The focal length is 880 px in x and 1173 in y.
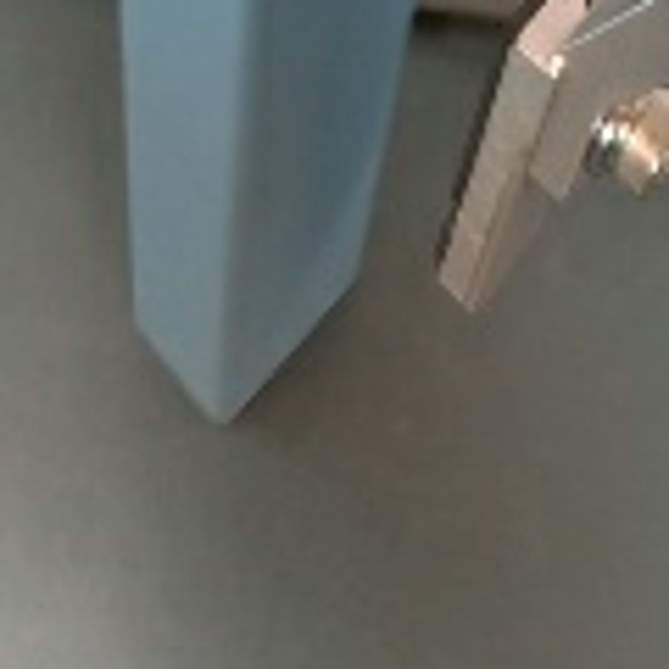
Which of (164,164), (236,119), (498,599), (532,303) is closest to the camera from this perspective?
(236,119)

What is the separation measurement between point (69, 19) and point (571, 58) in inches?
7.23

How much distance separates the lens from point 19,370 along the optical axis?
19.7 cm

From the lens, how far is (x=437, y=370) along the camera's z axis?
0.216m

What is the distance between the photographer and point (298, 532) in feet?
0.632

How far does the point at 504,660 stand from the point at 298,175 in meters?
0.086

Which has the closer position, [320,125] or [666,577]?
[320,125]

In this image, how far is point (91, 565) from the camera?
0.597 feet

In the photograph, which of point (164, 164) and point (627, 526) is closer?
point (164, 164)

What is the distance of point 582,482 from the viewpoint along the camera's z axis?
20.9cm

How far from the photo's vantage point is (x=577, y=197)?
24.6 cm

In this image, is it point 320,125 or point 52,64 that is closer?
point 320,125

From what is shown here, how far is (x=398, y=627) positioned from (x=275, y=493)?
0.033 m

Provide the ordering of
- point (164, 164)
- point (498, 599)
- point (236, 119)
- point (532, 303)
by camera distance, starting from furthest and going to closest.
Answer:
point (532, 303) > point (498, 599) > point (164, 164) > point (236, 119)

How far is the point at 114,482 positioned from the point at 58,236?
0.053m

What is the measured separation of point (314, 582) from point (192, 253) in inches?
2.33

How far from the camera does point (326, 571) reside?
0.624 ft

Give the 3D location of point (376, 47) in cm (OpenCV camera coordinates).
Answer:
(0.8, -4.0, 16.3)

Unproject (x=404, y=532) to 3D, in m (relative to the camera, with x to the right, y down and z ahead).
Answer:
(0.014, 0.032, 0.197)

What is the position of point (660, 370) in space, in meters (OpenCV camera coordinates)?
(0.078, 0.006, 0.225)

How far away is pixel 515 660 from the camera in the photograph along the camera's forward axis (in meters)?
0.189

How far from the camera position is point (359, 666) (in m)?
0.183
